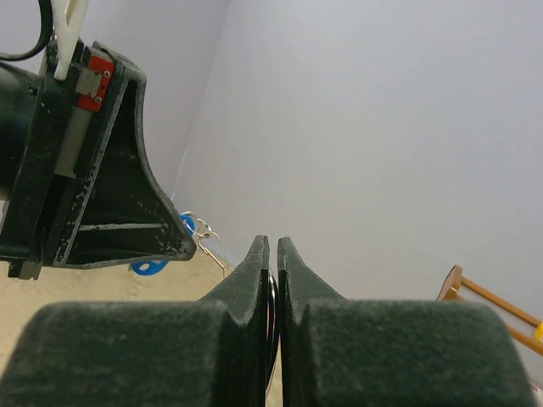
Looking at the spot at column 500, row 158 and the spot at column 101, row 131, the one further back is the spot at column 500, row 158.
In camera coordinates, the spot at column 397, row 72 has a depth of 0.658 m.
Depth comparison of the spot at column 473, row 174 and the spot at column 203, row 84: the farther is the spot at column 203, row 84.
